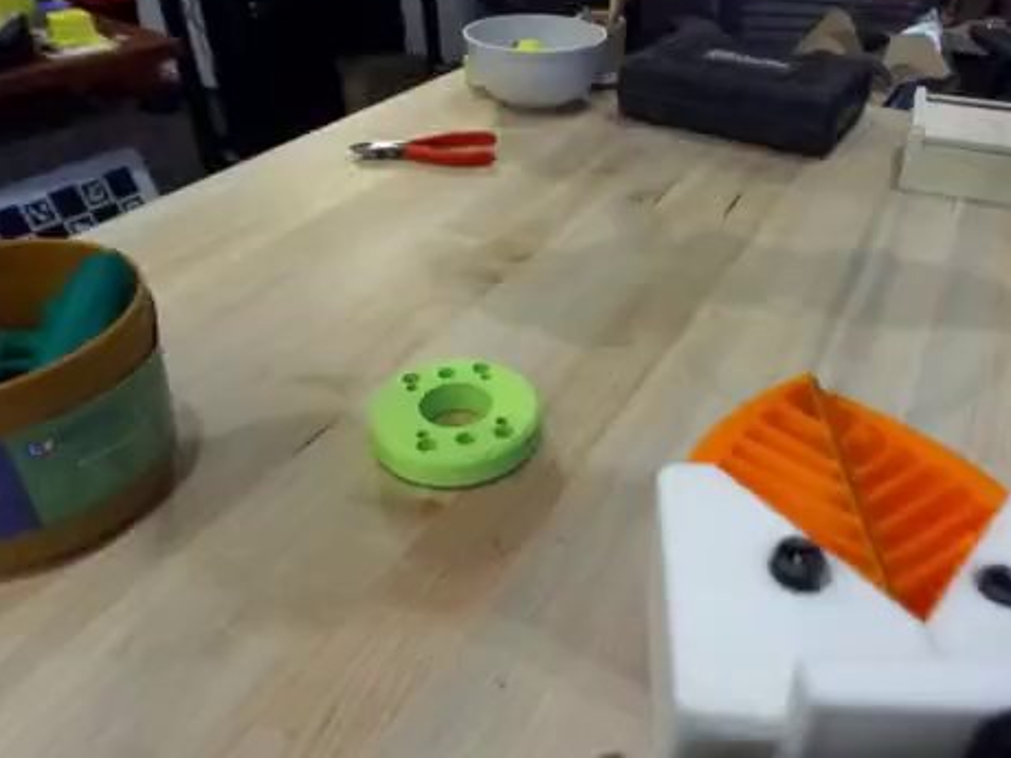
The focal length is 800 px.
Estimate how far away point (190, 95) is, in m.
1.72
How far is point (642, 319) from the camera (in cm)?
53.5
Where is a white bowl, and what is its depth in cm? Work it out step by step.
Pixel: (530, 77)
Edges: (469, 61), (598, 61)
Size in pixels = 598 - 469 = 129 px
Real size ≈ 13.4 cm
Depth = focal length · real size / size in pixels = 800 · 13.4 / 129 = 83.1 cm
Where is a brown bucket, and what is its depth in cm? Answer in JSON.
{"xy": [47, 447], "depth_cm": 31.9}
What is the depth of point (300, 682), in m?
0.31
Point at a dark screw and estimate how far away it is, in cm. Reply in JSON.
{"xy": [798, 561], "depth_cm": 11.0}
